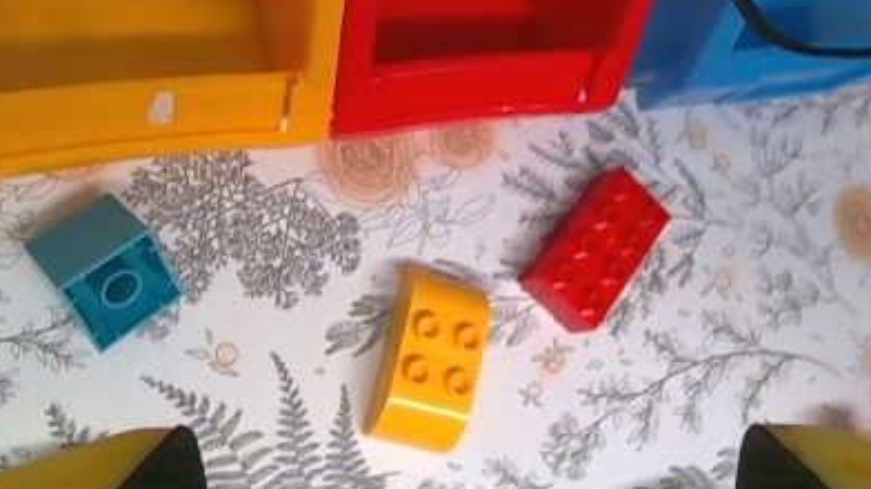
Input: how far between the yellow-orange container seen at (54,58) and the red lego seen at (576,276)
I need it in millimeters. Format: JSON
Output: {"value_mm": 206}
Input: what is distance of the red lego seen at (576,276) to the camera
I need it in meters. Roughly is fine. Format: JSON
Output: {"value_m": 0.34}
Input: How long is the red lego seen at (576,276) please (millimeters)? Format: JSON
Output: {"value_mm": 65}
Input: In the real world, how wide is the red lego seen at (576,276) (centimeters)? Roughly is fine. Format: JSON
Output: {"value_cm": 4}
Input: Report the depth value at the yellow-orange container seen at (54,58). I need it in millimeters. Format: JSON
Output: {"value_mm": 296}
